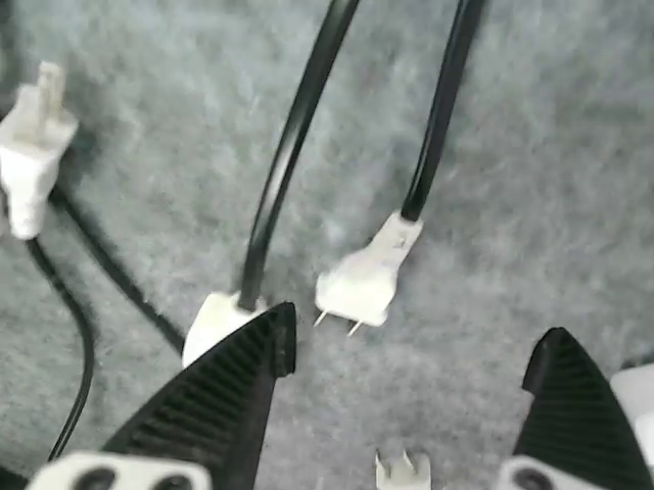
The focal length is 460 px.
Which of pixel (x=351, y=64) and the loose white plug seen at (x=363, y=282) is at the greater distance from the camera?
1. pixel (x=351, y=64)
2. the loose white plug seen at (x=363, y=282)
2

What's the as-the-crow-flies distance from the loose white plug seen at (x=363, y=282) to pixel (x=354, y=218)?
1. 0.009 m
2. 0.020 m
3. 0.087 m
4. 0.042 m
2

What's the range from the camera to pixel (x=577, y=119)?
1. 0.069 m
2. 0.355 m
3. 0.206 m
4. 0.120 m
4

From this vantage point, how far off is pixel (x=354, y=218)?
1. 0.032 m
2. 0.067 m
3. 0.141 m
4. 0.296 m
3

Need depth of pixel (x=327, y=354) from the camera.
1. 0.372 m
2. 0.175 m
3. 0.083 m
2

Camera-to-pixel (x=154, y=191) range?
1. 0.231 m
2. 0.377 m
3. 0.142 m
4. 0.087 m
3

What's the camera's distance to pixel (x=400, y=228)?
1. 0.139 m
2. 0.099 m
1

